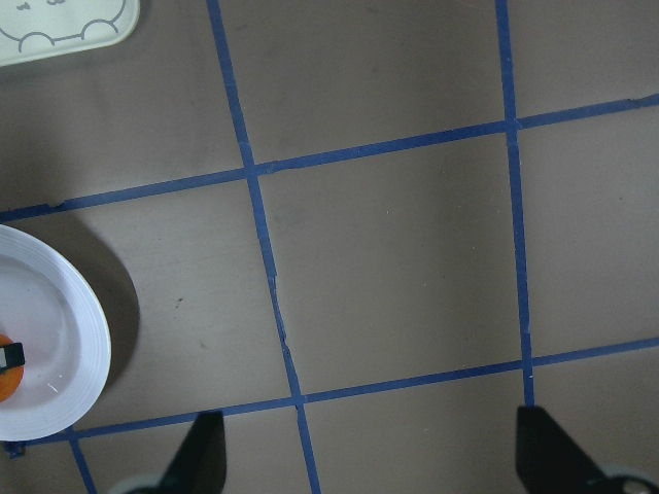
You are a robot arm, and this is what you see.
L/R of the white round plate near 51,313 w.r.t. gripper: left
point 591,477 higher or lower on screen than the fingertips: lower
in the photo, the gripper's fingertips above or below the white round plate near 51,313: below
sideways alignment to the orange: 30.9 cm to the left
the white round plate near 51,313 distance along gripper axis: 30.0 cm
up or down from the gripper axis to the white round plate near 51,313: down
